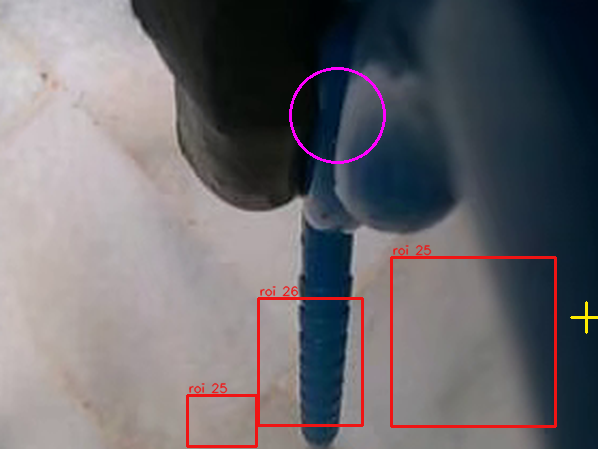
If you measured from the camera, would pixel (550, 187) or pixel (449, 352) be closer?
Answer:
Pixel (550, 187).
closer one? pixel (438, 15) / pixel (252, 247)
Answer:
Pixel (438, 15).
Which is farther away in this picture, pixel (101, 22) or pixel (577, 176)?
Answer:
Pixel (101, 22).
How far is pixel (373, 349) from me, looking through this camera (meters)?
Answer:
0.625 m.
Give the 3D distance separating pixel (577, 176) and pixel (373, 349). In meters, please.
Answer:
0.555 m.
